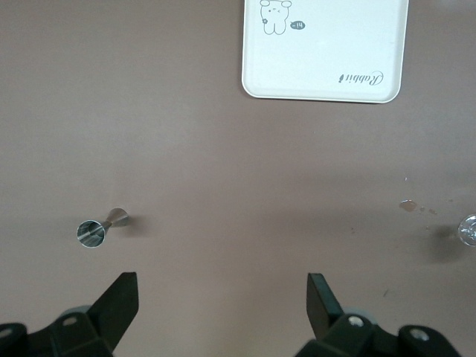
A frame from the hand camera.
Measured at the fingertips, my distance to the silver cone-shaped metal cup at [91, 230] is 409 millimeters.
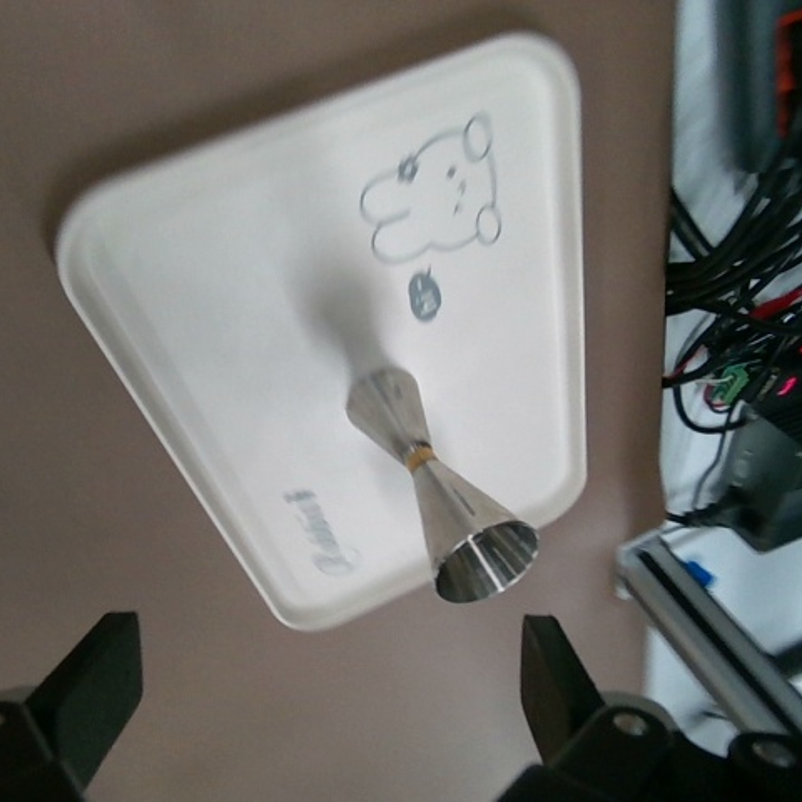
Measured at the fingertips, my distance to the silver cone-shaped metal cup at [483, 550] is 113 millimeters.
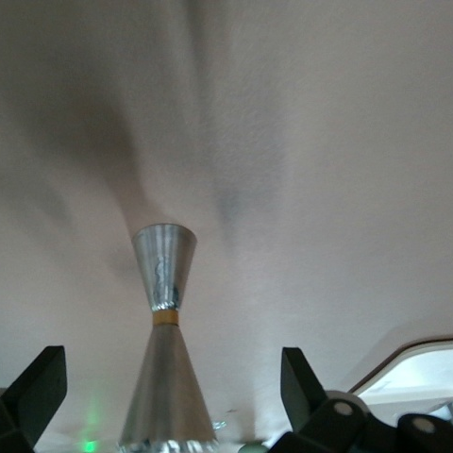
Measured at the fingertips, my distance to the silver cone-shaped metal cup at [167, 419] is 21 millimeters.
